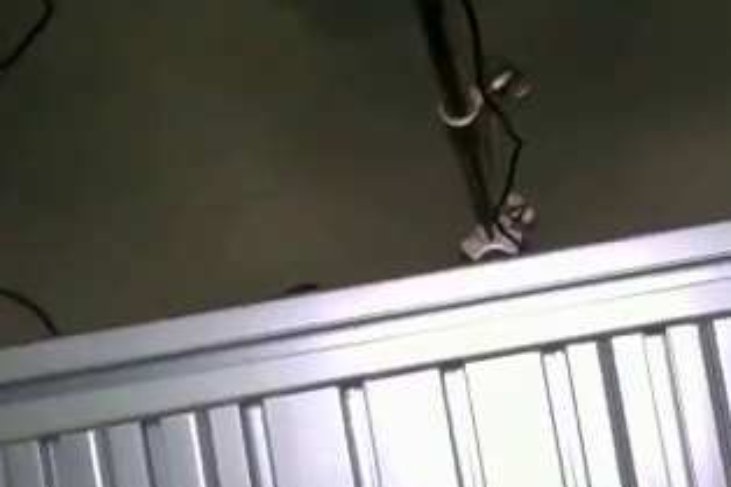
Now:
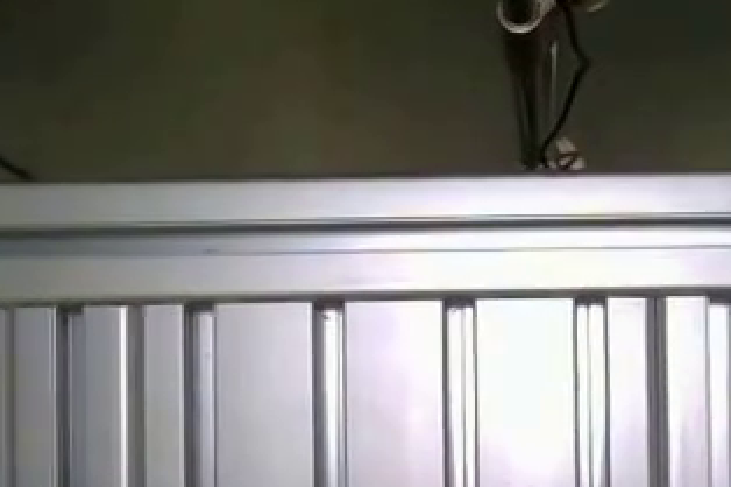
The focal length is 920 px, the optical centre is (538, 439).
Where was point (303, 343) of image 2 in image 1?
[335, 418]
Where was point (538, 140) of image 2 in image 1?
[491, 204]
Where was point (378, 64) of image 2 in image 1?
[329, 144]
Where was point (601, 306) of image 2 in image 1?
[563, 352]
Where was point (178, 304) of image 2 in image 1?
[233, 404]
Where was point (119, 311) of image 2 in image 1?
[189, 417]
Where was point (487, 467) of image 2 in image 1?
out of view
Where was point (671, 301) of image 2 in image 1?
[615, 340]
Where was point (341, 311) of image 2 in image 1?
[360, 389]
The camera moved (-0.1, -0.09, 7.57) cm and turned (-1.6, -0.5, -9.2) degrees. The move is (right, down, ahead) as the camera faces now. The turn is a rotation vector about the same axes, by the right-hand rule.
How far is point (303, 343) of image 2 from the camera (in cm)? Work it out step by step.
Match in image 1: (335, 418)
Lens distortion: small
With the camera's turn undone = (335, 418) rotated by (1.6, 0.5, 9.2) degrees = (351, 361)
Disparity in x = 351 - 303 = 48 px
Pixels from centre = 351 - 538 = -187 px
Depth = (focal length * move right - pixels from centre * move ahead) / disparity = (920 * (-0.1) - (-187) * 7.57) / 48 = (-92 - (-1415.59)) / 48 = 1323.59 / 48 = 27.6 cm
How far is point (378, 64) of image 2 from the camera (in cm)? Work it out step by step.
Match in image 1: (329, 144)
Lens distortion: small
With the camera's turn undone = (329, 144) rotated by (1.6, 0.5, 9.2) degrees = (388, 87)
Disparity in y = 87 - 64 = 23 px
Pixels from centre = 87 - 439 = -352 px
Depth = (focal length * move down - pixels from centre * move ahead) / disparity = (920 * (-0.09) - (-352) * 7.57) / 23 = (-82.8 - (-2664.64)) / 23 = 2581.84 / 23 = 112.3 cm
